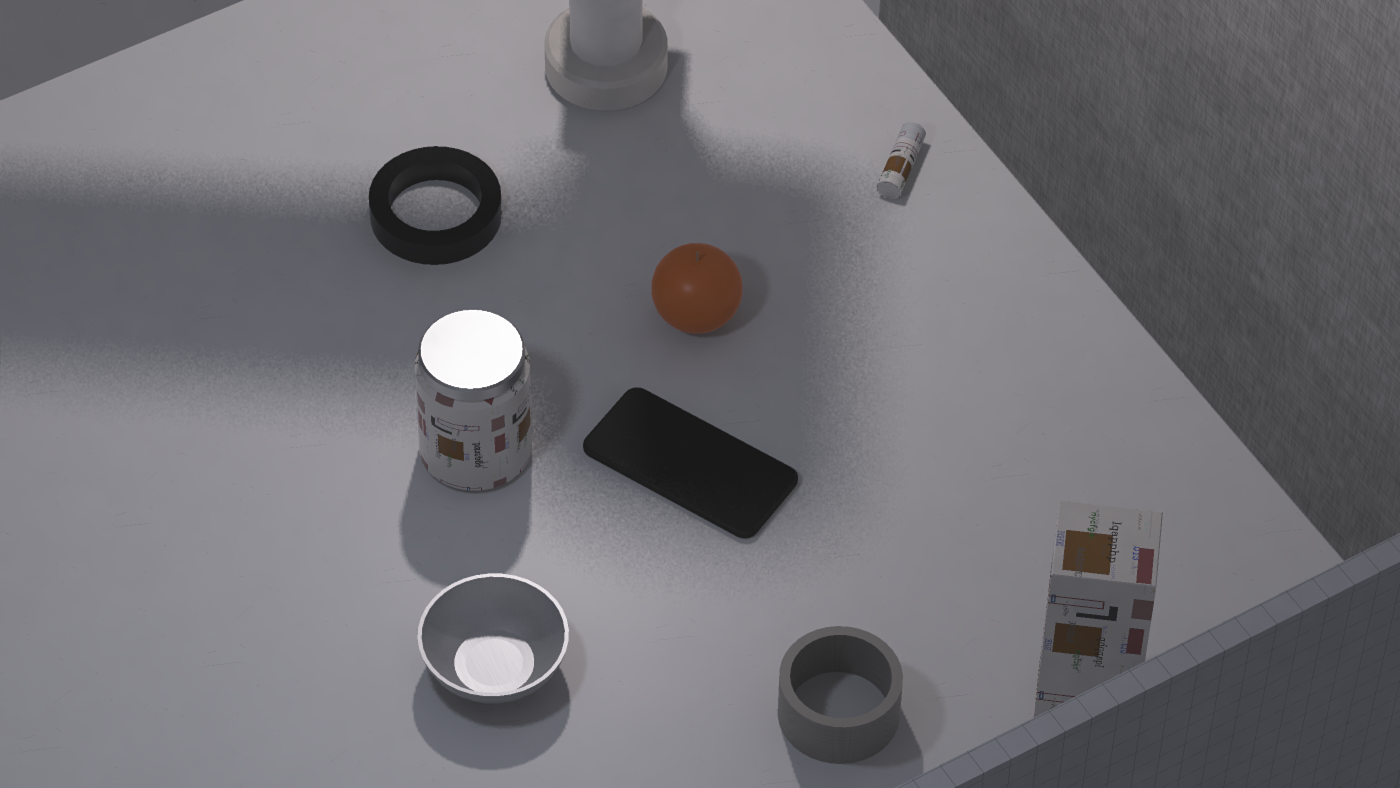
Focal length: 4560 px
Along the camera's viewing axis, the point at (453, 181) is 3.76 meters out.
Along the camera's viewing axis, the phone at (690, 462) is 3.57 meters out.
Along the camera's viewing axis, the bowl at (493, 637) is 3.46 meters out.
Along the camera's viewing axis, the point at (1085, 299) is 3.69 meters out.
